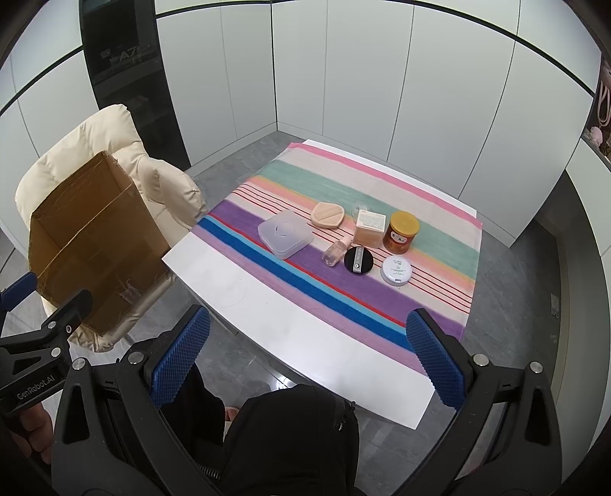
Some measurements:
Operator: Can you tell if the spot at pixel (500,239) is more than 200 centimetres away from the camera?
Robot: no
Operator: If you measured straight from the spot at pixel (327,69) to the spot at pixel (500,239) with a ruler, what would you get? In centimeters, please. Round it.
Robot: ~141 centimetres
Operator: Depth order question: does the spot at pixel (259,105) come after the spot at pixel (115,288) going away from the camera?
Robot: yes
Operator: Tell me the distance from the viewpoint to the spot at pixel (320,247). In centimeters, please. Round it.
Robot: ~44 centimetres
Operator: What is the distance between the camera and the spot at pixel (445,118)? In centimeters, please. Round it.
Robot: ~87 centimetres
